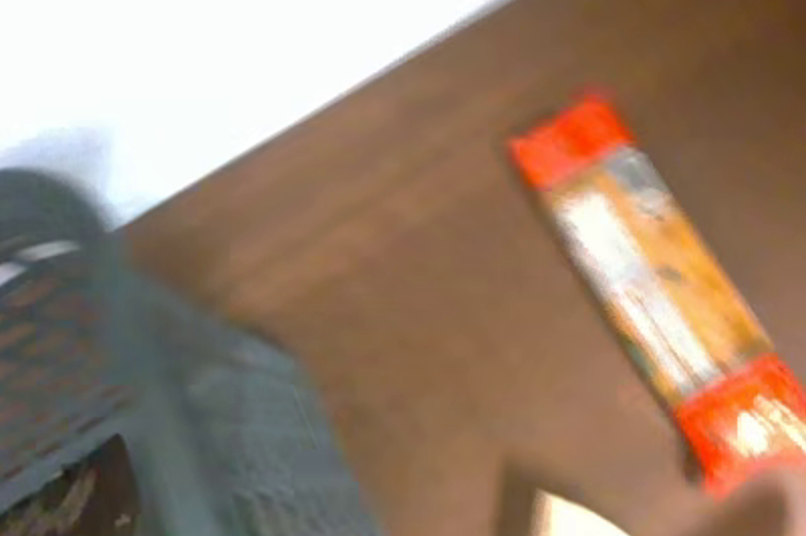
| distance, fingertips to the red-ended packet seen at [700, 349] | 38 cm |
